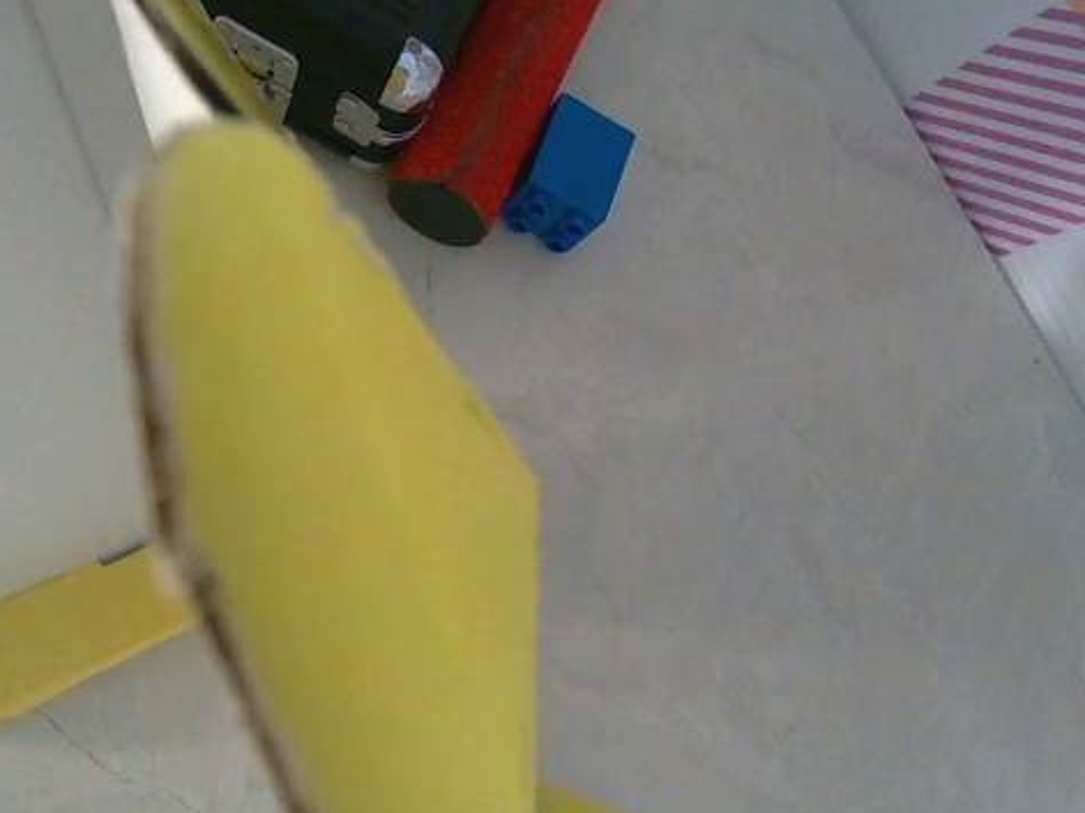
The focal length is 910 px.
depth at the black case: 258 millimeters
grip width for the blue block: 31 millimeters
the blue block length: 49 millimeters
